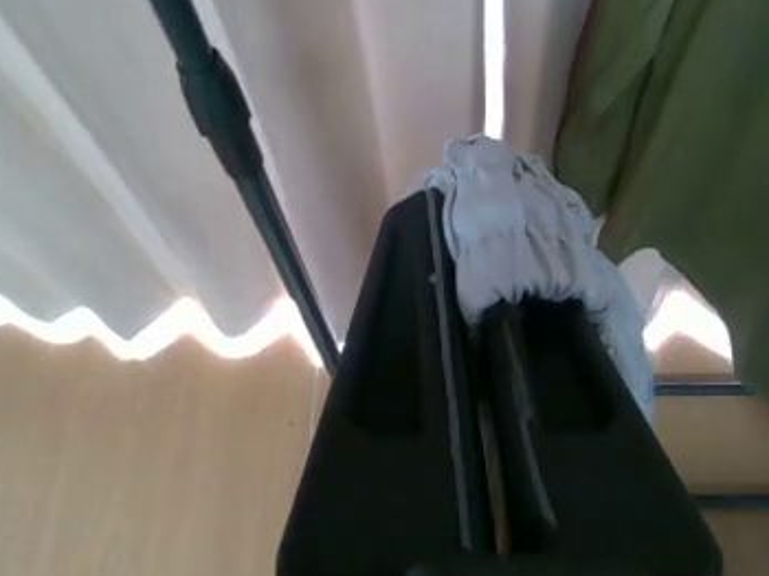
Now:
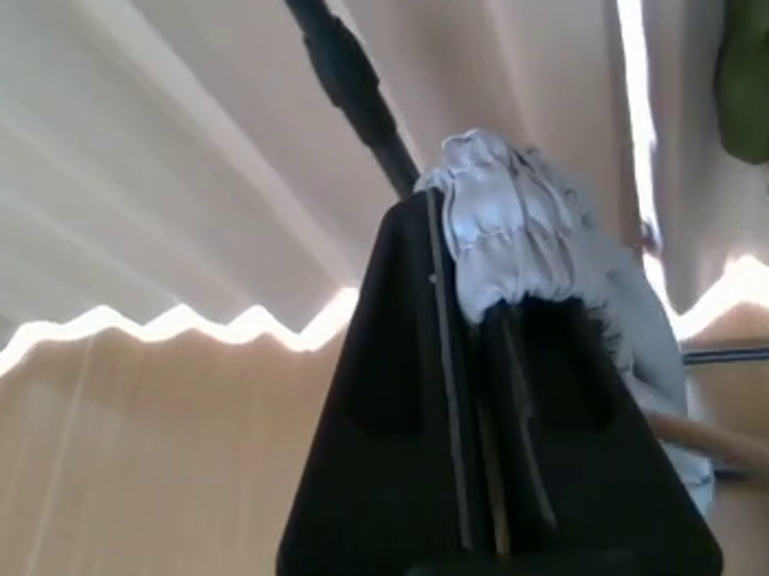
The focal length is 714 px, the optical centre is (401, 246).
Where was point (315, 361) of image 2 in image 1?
[143, 371]
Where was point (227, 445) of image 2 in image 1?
[37, 454]
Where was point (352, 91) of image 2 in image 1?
[222, 122]
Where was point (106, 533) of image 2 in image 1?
out of view
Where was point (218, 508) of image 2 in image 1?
[20, 523]
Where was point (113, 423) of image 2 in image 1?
out of view
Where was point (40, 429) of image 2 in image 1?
out of view
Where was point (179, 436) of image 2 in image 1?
out of view
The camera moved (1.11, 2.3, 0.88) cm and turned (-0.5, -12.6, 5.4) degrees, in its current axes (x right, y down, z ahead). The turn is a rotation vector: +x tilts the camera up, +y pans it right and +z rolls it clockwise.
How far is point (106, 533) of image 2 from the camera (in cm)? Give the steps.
Same point in image 1: out of view, so can't triangulate
Depth ≈ 131.9 cm
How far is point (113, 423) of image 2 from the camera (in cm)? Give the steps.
Same point in image 1: out of view, so can't triangulate
Depth ≈ 141.8 cm
